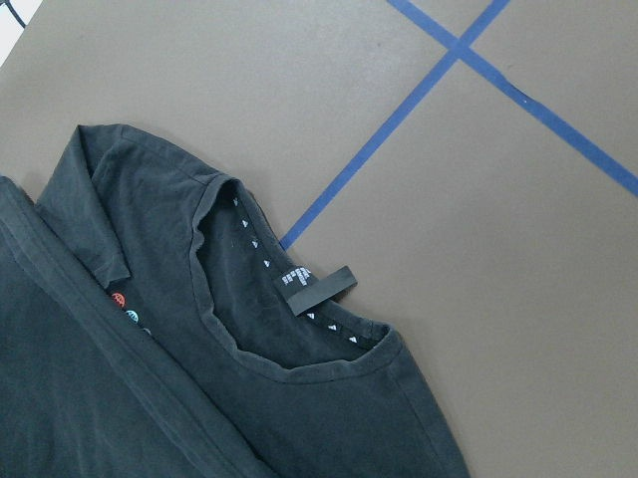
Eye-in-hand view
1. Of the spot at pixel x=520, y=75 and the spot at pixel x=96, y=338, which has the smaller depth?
The spot at pixel x=520, y=75, it seems.
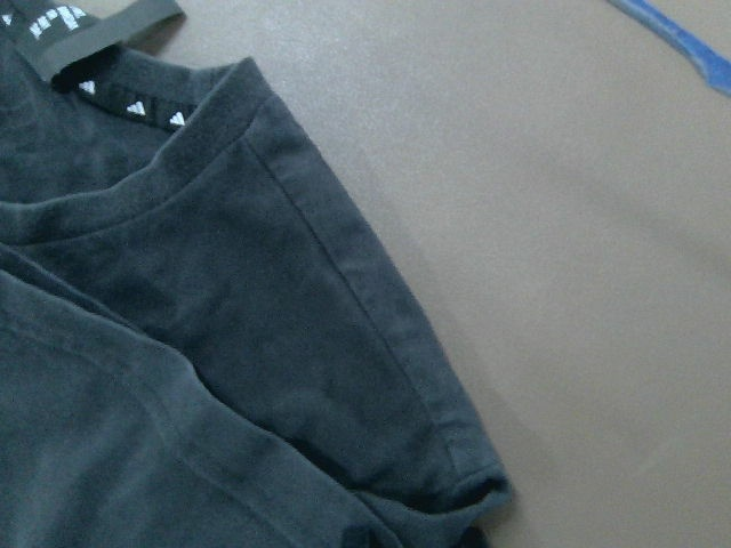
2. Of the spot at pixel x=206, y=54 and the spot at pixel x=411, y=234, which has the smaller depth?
The spot at pixel x=411, y=234, it seems.
